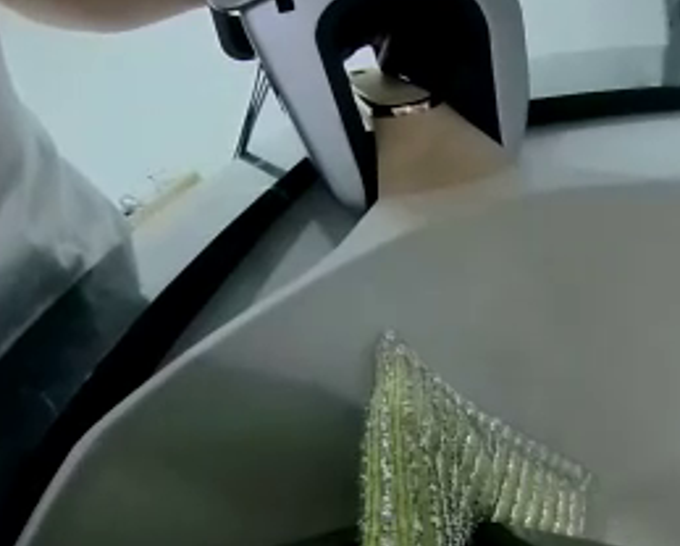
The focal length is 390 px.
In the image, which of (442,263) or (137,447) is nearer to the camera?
(137,447)

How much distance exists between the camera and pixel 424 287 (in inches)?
4.29

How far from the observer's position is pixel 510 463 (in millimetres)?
103

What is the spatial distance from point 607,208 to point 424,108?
87mm

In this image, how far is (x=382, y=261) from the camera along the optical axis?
4.16 inches

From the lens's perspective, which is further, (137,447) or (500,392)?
(500,392)

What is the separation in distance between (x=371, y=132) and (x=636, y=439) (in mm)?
157

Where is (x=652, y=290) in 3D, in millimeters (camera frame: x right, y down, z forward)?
(100, 3, 102)

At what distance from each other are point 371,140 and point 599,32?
0.390 m

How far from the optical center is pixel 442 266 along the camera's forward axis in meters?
0.110

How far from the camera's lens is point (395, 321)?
118mm

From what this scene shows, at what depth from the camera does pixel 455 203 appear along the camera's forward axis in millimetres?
117

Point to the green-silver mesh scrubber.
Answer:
[405,518]

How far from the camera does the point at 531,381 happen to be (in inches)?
4.51

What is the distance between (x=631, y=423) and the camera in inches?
4.26

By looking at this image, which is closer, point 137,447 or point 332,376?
point 137,447

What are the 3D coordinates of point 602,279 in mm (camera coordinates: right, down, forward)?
(82, 0, 107)

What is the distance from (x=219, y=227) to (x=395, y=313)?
7.4 centimetres
